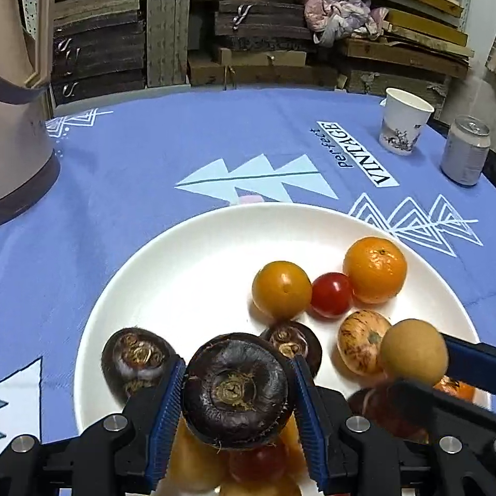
From this photo, how wide is the dark wrinkled fruit at (x=237, y=382)? Tell me briefly.
Answer:
Roughly 0.038 m.
Which has the larger depth value, the can or the white plate? Answer in a sentence.
Answer:
The can lies farther out.
Would you say the dark wrinkled fruit at (x=237, y=382) or the paper cup is farther from the camera? Answer in a sentence.
Answer:
The paper cup, it's more distant.
